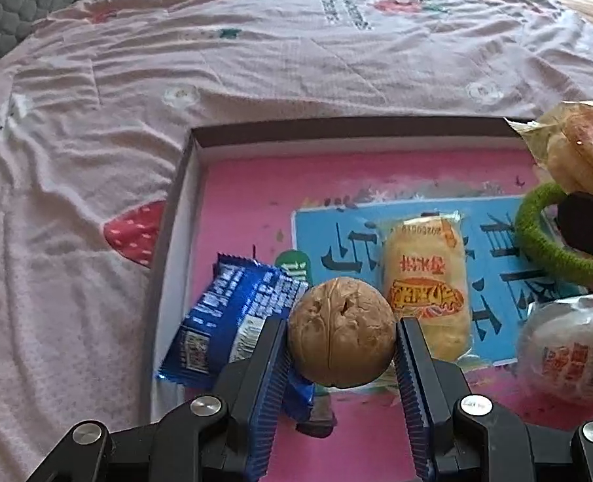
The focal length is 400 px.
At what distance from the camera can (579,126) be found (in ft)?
0.357

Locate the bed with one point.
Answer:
[57,116]

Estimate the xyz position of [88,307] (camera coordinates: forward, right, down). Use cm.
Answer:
(21.3, -12.3, 3.9)

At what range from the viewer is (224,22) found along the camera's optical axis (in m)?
0.445

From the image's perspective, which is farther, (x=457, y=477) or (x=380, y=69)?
(x=380, y=69)

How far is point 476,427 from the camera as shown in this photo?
7.0cm

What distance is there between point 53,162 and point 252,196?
0.608 ft

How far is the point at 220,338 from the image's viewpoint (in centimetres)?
16.9

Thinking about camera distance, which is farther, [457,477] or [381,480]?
[381,480]

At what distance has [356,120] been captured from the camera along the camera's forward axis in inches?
10.54

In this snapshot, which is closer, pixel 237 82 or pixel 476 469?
pixel 476 469

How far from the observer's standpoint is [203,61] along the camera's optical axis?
0.373 meters

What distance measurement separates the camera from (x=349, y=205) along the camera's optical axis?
9.88 inches

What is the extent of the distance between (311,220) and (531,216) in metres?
0.136

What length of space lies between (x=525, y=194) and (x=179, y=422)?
26.3 cm

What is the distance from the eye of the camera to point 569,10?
1.785ft

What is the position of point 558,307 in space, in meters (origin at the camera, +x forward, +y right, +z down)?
(0.151, 0.115, 0.031)

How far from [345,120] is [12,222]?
0.864 ft

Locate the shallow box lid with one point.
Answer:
[174, 234]
